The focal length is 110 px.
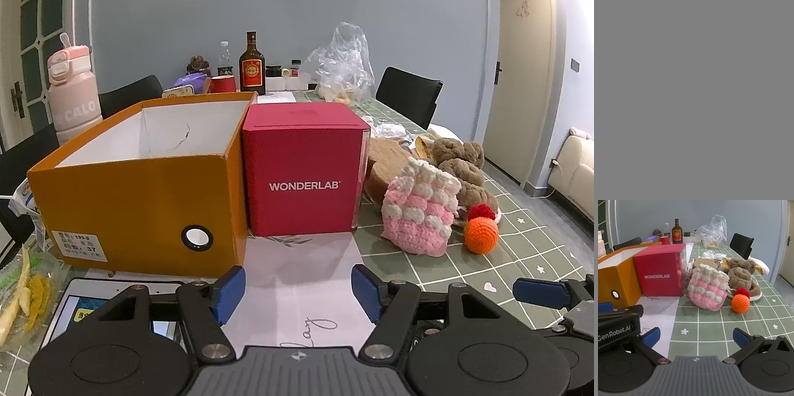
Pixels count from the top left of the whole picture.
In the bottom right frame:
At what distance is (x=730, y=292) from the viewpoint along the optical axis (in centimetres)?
26.0

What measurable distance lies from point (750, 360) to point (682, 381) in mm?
39

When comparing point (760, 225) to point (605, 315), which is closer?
point (605, 315)

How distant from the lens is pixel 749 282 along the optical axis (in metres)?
0.26

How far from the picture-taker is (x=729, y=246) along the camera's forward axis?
1099 mm

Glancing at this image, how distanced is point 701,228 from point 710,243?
16.0cm

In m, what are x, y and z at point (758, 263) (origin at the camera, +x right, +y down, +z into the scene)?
(0.610, -0.339, 0.941)

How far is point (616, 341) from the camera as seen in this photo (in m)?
0.07

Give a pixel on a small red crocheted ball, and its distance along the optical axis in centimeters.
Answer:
(743, 291), 22.9 centimeters

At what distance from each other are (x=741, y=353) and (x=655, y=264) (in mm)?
244

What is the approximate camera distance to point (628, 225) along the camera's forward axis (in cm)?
92.6

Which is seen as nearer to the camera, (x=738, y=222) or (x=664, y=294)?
(x=664, y=294)

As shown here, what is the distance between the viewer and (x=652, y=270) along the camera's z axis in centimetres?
24.9

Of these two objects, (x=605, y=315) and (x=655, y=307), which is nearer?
(x=605, y=315)

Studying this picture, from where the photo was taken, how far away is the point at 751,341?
7.8cm

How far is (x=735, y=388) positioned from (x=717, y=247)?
2.863ft

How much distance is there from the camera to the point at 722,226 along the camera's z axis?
879mm

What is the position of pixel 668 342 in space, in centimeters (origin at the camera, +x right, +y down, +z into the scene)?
(-4.8, 7.8, 18.4)
